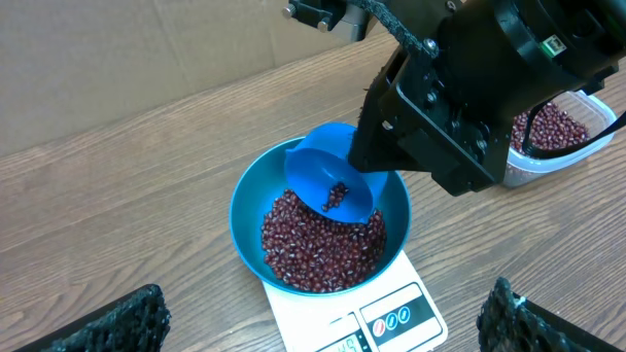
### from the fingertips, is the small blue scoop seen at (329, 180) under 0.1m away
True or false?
false

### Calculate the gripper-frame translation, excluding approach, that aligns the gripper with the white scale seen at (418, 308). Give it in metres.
right 0.090m; down 0.189m

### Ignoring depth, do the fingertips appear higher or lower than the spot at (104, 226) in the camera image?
lower

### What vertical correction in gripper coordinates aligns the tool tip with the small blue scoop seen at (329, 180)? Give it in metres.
down 0.056m

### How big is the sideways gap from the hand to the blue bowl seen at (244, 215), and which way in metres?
left 0.085m

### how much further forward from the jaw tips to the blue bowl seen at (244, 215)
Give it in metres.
0.216m

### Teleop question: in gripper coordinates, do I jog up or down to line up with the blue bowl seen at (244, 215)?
down

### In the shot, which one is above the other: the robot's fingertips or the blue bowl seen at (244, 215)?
the blue bowl seen at (244, 215)

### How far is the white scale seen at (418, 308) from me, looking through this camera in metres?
0.340m

